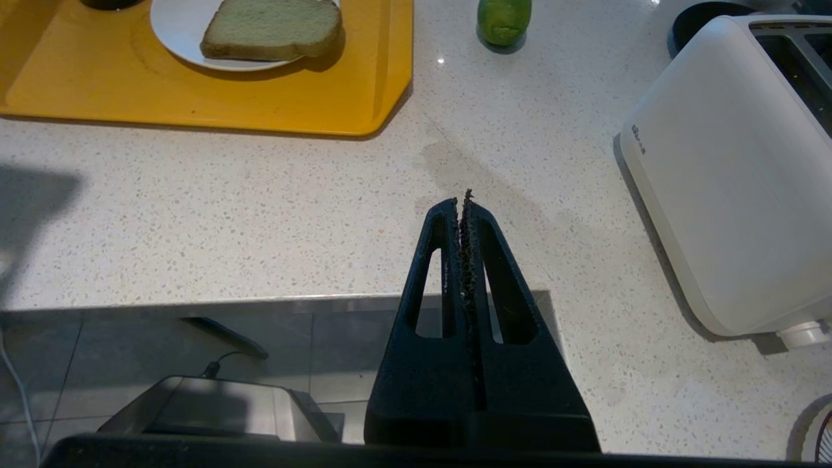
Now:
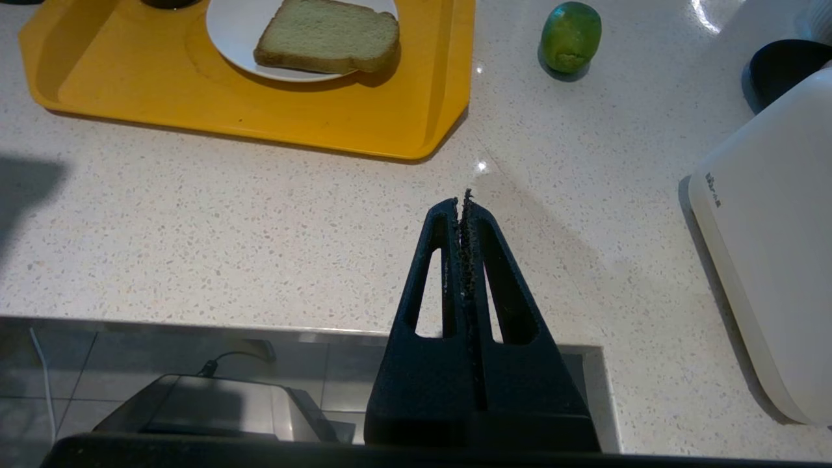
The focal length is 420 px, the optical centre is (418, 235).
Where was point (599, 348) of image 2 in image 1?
[547, 292]
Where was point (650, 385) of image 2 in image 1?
[594, 320]
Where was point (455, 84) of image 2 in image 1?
[397, 62]
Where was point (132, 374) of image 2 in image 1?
[114, 387]
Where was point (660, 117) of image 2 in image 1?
[593, 81]
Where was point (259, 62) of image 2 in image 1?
[206, 55]
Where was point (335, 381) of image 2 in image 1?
[321, 373]
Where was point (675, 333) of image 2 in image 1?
[615, 272]
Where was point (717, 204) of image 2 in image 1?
[643, 151]
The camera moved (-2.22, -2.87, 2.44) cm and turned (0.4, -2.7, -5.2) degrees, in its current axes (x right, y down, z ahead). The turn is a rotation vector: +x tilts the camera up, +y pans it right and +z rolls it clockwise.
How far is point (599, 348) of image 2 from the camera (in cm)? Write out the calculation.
Same point in image 1: (547, 292)
Lens distortion: small
With the camera's turn undone = (547, 292) rotated by (-0.4, 2.7, 5.2) degrees = (563, 308)
Parallax in y = 308 - 348 = -40 px
Pixels from centre = 308 - 235 = 73 px
Depth = (focal length * move down - pixels from centre * move ahead) / parallax = (420 * (-2.87) - 73 * 2.44) / (-40) = (-1205.4 - 178.12) / (-40) = -1383.52 / (-40) = 34.6 cm
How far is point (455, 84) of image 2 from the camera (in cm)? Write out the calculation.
Same point in image 1: (397, 62)
Lens distortion: small
With the camera's turn undone = (397, 62) rotated by (-0.4, 2.7, 5.2) degrees = (432, 65)
Parallax in x = 432 - 455 = -23 px
Pixels from centre = 432 - 418 = 14 px
Depth = (focal length * move right - pixels from centre * move ahead) / parallax = (420 * (-2.22) - 14 * 2.44) / (-23) = (-932.4 - 34.16) / (-23) = -966.56 / (-23) = 42.0 cm
